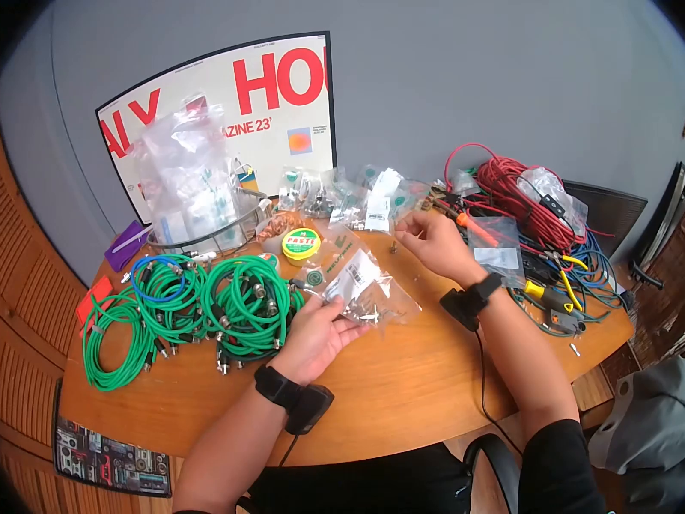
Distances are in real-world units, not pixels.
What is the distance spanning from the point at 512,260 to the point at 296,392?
1.502 feet

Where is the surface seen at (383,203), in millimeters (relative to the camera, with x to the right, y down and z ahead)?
(91, -122, 577)

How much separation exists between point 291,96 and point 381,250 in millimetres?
379

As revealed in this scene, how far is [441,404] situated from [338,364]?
16.4cm

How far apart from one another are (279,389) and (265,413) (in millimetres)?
36

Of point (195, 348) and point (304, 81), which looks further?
point (304, 81)

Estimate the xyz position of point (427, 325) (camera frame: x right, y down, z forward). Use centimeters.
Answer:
(13.8, 11.0, 40.2)

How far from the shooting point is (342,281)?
384 mm

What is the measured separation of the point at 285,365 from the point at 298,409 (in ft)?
0.184

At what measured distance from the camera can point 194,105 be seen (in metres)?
0.418

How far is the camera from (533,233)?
0.453 m

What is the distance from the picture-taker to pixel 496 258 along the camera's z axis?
463 mm

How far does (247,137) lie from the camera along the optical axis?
20.73 inches

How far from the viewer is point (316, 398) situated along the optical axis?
0.876 feet

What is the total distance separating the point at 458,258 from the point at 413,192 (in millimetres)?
305

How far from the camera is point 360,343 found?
0.389 m

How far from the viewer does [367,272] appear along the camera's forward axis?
0.362m

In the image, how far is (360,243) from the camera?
1.231 feet

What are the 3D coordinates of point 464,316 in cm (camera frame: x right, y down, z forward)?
(17.5, 8.4, 33.9)
